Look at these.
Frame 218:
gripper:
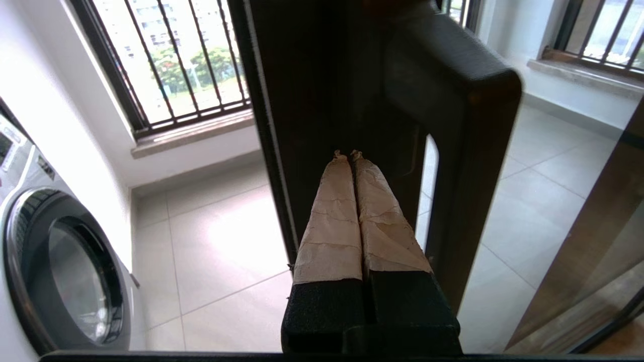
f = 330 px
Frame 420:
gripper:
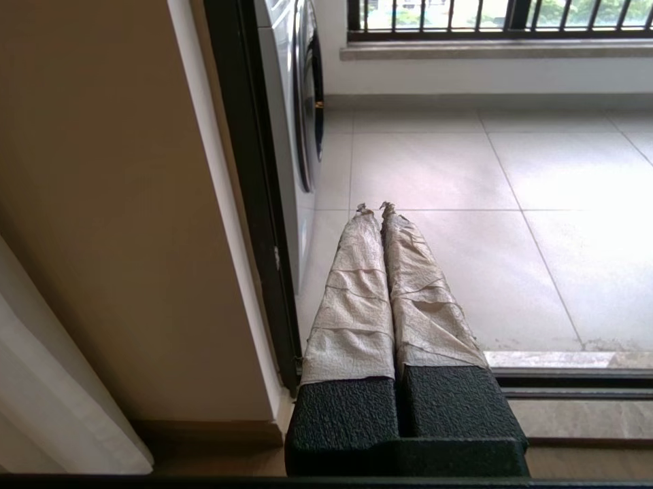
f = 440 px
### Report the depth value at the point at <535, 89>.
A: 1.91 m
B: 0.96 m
A

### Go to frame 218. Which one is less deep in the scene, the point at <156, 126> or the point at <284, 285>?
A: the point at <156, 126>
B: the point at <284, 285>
B

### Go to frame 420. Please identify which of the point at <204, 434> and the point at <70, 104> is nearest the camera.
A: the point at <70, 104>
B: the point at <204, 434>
A

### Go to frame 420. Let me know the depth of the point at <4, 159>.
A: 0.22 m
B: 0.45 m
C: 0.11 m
B

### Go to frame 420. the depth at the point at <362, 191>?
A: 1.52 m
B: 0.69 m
A

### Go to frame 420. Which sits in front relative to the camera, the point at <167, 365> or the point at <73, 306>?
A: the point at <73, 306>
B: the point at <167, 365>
A

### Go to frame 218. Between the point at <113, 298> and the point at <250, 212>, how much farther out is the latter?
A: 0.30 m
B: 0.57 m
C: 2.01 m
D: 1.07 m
B

